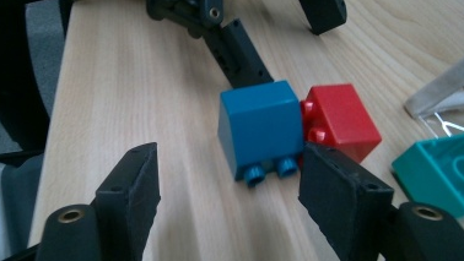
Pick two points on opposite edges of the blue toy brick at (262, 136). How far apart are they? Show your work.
Real size ~ 3.9 cm
Edge pixels: (252, 86), (269, 171)
Size in the image = sqrt((269 - 252)**2 + (171 - 86)**2) = 87 px
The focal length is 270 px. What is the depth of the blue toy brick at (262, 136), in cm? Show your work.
Distance = focal length * real size / size in the image = 270 * 3.9 / 87 = 12.1 cm
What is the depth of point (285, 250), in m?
0.110
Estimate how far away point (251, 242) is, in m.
0.112
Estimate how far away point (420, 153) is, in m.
0.110
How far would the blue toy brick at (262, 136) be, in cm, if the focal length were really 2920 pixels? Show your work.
Distance = focal length * real size / size in the image = 2920 * 3.9 / 87 = 130.9 cm
